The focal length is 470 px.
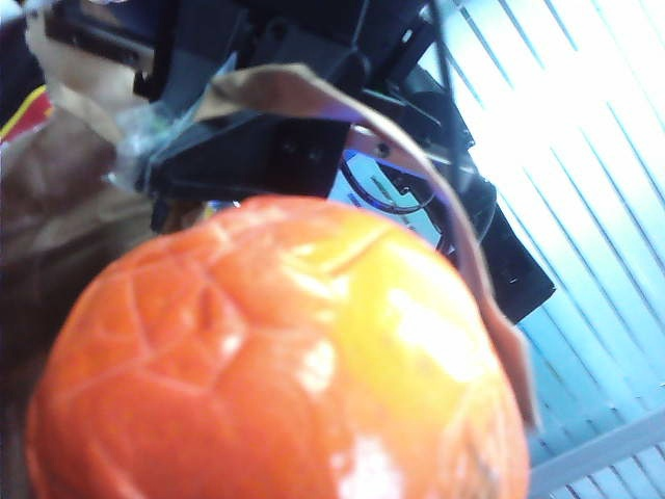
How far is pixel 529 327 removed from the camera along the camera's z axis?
103.2 centimetres

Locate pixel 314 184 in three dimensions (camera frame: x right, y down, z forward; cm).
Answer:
(-1.1, -2.6, 18.5)

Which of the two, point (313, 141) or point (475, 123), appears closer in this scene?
point (313, 141)

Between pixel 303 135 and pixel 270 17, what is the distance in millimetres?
43

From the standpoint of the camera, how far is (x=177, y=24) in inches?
6.21

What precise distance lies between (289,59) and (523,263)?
323 mm

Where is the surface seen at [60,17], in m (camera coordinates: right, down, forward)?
(-0.108, -0.090, 0.181)

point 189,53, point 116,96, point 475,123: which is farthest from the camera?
point 475,123

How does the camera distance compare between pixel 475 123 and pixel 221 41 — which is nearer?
pixel 221 41

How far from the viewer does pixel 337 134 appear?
0.175 m

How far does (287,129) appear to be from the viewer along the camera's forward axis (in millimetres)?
174

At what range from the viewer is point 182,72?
0.139 m

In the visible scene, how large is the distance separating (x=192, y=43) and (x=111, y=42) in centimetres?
5.3

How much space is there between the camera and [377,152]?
185mm

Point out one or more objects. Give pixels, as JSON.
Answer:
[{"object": "paper handle strip", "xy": [457, 228]}]

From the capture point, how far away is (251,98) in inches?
4.99

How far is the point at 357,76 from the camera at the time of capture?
166mm
